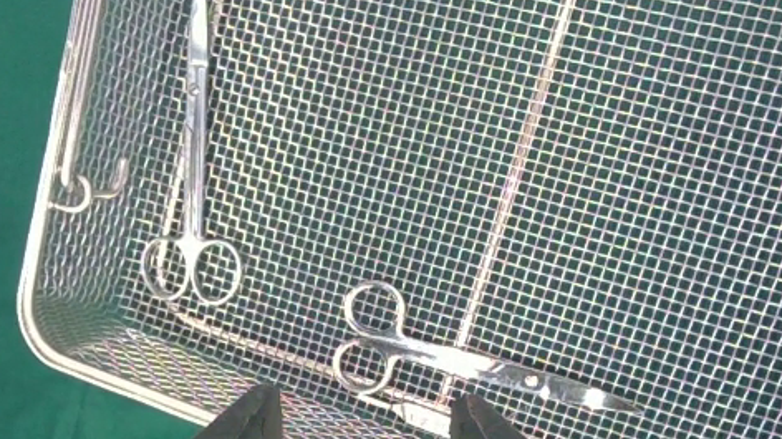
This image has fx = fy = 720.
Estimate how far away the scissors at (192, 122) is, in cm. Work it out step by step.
Real size ≈ 12.8 cm
Opposite edges: (192, 19), (192, 292)
Size in the image = 292 − 19 = 273 px
Distance = focal length × real size / size in the image = 720 × 12.8 / 273 = 33.8 cm
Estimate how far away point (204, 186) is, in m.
0.345
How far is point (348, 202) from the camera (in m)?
0.329
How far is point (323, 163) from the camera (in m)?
0.330
